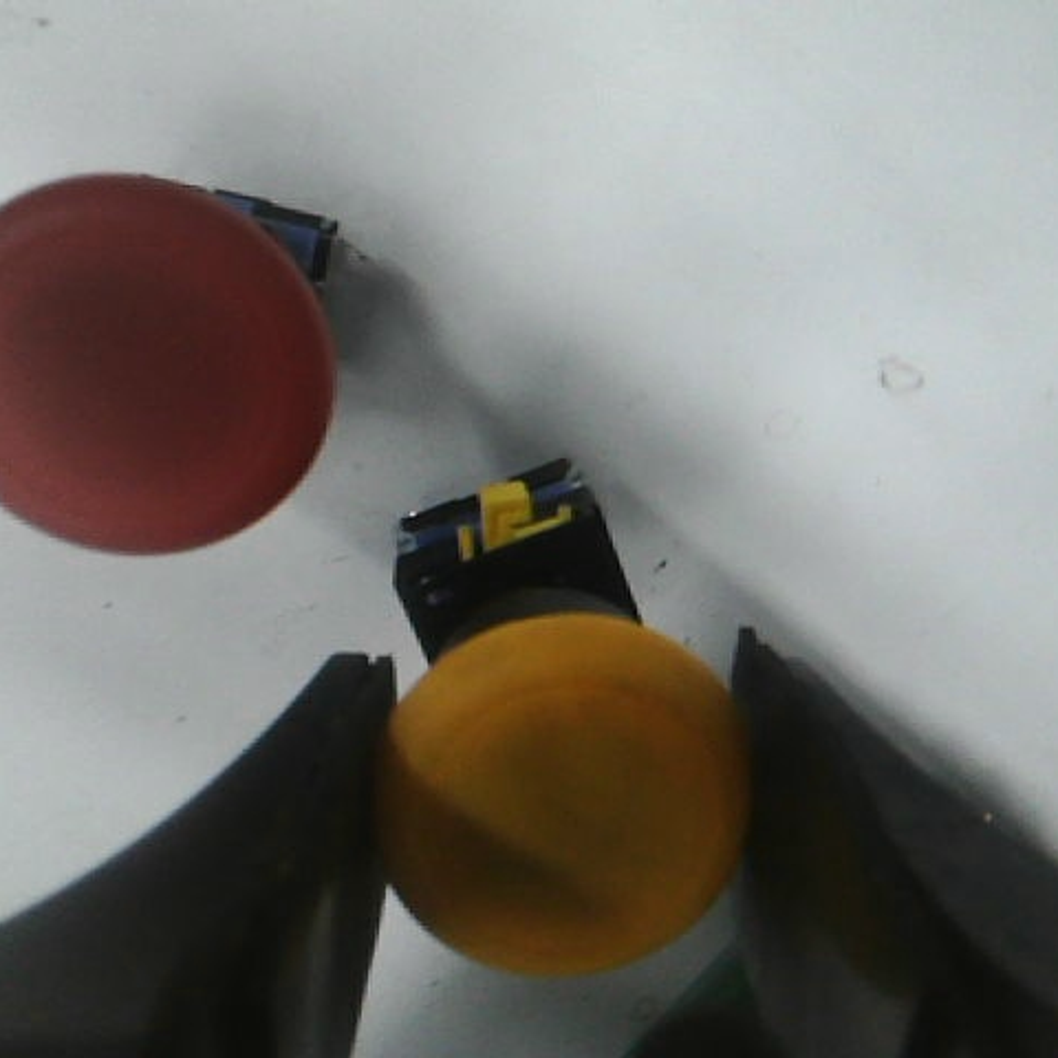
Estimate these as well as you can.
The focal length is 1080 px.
Question: With the gripper opened to 6 cm, will the yellow button at (x=567, y=787) fit between the fingers?
Answer: Yep

Question: Let me know the depth of the yellow button at (x=567, y=787).
Answer: 10.4 cm

